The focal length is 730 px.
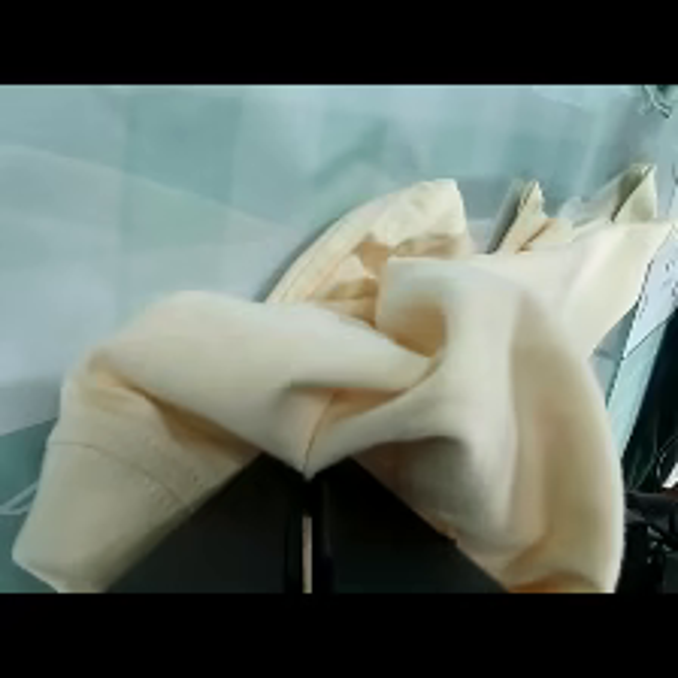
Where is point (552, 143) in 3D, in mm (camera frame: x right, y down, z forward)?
(126, -111, 389)

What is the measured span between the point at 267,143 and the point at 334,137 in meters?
0.033

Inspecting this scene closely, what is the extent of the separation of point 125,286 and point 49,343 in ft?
0.080

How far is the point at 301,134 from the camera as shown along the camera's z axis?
0.720 feet

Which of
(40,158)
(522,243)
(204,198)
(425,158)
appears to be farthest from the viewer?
(522,243)

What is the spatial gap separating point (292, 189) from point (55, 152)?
3.35 inches

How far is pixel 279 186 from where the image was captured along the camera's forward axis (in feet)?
0.720

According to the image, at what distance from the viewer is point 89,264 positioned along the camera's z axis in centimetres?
17.3

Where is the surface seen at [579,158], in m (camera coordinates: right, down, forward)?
(0.157, -0.114, 0.432)

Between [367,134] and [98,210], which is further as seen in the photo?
[367,134]

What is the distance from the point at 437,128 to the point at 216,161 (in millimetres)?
123

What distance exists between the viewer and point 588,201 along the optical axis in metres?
0.476

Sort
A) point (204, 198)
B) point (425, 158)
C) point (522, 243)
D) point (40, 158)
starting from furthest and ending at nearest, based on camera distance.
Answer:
1. point (522, 243)
2. point (425, 158)
3. point (204, 198)
4. point (40, 158)

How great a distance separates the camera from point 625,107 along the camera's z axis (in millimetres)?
470

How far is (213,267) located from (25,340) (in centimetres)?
6.0

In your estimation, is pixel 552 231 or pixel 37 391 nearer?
pixel 37 391

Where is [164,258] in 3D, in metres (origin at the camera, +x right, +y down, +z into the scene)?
(-0.040, -0.024, 0.192)

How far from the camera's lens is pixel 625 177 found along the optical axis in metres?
0.523

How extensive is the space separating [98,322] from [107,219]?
26mm

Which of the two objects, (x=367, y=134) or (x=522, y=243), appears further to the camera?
(x=522, y=243)

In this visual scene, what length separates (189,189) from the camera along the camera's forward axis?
0.624 feet

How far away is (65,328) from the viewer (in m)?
0.173

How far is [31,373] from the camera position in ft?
0.557
